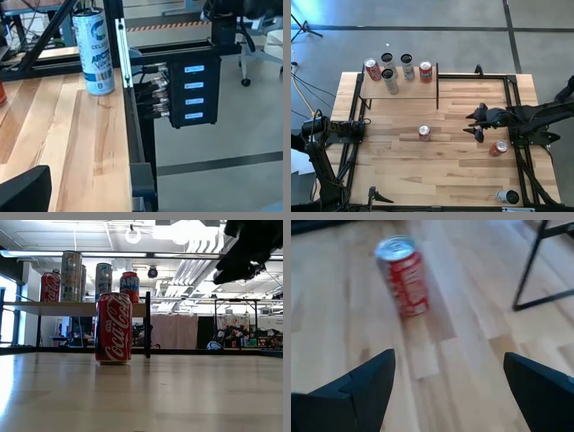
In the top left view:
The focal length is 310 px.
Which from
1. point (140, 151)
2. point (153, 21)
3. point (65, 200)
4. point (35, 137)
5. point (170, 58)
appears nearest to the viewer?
point (65, 200)

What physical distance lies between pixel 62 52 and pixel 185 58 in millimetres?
322

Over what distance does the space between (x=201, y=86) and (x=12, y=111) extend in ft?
1.43

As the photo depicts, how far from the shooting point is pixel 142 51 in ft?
2.50

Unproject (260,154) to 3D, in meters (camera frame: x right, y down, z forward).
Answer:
(0.679, 0.279, 1.731)

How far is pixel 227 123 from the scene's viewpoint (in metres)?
2.02

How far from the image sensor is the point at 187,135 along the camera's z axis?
1934mm

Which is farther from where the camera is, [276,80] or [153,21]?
[153,21]

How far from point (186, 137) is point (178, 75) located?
1212 millimetres

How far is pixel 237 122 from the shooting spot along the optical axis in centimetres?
202.3

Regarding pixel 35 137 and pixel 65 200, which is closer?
pixel 65 200

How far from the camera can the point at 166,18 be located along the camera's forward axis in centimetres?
343.2

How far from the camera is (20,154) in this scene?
47.5 centimetres

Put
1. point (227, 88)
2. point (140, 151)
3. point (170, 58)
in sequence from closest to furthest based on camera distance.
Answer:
point (140, 151) < point (170, 58) < point (227, 88)

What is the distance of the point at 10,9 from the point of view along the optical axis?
1687 mm

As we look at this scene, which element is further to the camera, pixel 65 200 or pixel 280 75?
pixel 280 75

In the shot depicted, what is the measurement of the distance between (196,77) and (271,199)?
0.99 m

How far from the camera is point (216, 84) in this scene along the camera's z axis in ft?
2.51

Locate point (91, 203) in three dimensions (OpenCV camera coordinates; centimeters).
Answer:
(-6.3, 12.2, 37.4)

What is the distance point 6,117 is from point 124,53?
0.27 meters

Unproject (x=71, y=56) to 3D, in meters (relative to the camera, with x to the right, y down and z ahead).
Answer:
(-0.175, -0.123, 0.774)

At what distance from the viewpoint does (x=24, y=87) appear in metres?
0.69

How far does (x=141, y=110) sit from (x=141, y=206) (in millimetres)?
469
